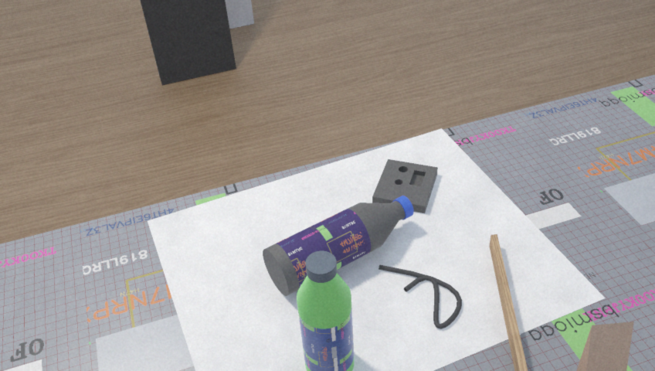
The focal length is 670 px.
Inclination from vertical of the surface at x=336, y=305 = 24°
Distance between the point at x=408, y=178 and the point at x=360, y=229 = 16.7 cm
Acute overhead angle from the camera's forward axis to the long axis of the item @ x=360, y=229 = 60°
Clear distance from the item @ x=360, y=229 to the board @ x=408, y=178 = 2.0 cm
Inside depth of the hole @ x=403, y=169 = 1.0 cm
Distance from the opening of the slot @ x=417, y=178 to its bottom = 0.8 cm
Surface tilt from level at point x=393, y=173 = 0°
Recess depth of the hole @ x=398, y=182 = 0.8 cm
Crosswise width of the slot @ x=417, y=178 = 1.7 cm
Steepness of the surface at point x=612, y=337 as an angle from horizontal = 73°
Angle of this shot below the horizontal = 41°
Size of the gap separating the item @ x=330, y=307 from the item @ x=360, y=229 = 6.7 cm
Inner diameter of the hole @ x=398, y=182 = 1.2 cm
